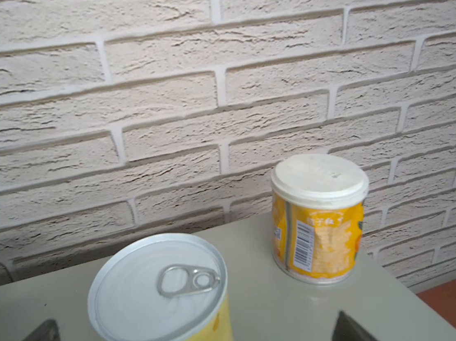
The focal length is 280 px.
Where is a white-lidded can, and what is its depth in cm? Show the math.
Position in the image: (157, 298)
Opposite edges: (95, 330), (229, 316)
Span in the image = sqrt((229 - 95)^2 + (330 - 316)^2) = 135 px
True span ≈ 6.5 cm
Distance from the camera = focal length * true span / span in the image = 280 * 6.5 / 135 = 13.5 cm
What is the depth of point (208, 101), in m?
0.360
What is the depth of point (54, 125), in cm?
32.2
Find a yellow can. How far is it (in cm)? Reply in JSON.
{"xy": [318, 183], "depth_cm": 19.3}
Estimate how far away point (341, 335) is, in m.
0.088
